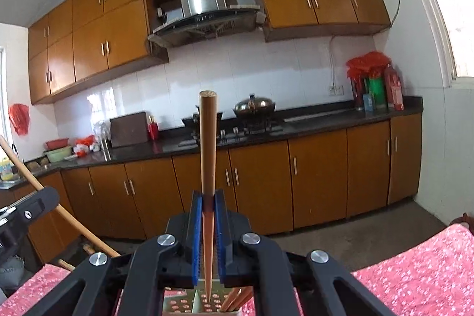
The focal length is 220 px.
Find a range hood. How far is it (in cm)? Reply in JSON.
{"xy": [207, 17], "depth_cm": 138.5}
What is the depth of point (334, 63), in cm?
167.4
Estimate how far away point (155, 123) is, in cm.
198.0
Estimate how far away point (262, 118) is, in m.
1.56
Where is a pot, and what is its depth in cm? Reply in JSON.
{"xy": [259, 106], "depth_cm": 149.3}
